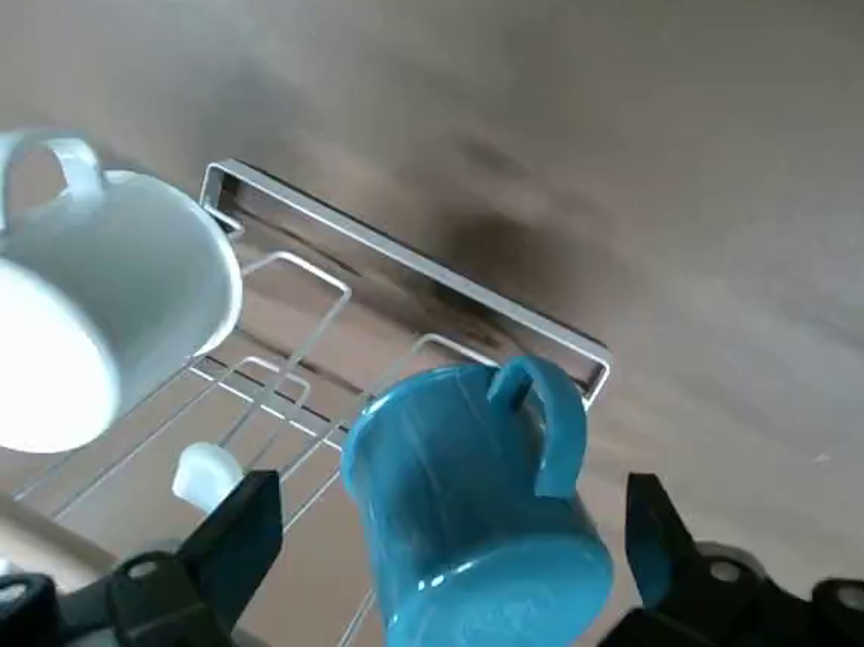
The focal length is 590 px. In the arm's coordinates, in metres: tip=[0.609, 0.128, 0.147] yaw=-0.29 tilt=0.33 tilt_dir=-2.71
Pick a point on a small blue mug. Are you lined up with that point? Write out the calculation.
Small blue mug: at (488, 564)
Going straight down, the gripper lands at: (462, 470)
Gap right in the image ≈ 0.013 m
Gap up in the image ≈ -0.012 m
Image right, in the arm's axes = (cos(yaw), sin(yaw)) = (cos(-0.29), sin(-0.29)) = (0.958, -0.286)
Image up, in the arm's axes = (-sin(yaw), cos(yaw)) = (0.286, 0.958)
Move = gap right × image right + gap up × image up = 0.013 × (0.958, -0.286) + (-0.012) × (0.286, 0.958) = (0.009, -0.015) m
New position = tip + move = (0.609, 0.128) + (0.009, -0.015) = (0.618, 0.113) m
Distance to move = √(0.009² + (-0.015)²) = 0.017 m
Lined up (within 0.02 m)? 0.017 < 0.02, so yes
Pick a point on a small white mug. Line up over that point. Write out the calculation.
Small white mug: at (128, 284)
Going straight down, the gripper lands at: (462, 470)
Gap right in the image ≈ -0.102 m
Gap up in the image ≈ 0.046 m
Image right, in the arm's axes = (cos(yaw), sin(yaw)) = (cos(-0.29), sin(-0.29)) = (0.958, -0.286)
Image up, in the arm's axes = (-sin(yaw), cos(yaw)) = (0.286, 0.958)
Move = gap right × image right + gap up × image up = -0.102 × (0.958, -0.286) + 0.046 × (0.286, 0.958) = (-0.085, 0.073) m
New position = tip + move = (0.609, 0.128) + (-0.085, 0.073) = (0.524, 0.201) m
Distance to move = √((-0.085)² + 0.073²) = 0.112 m
Lined up to begin with (within 0.02 m)? 0.112 ≥ 0.02, so no
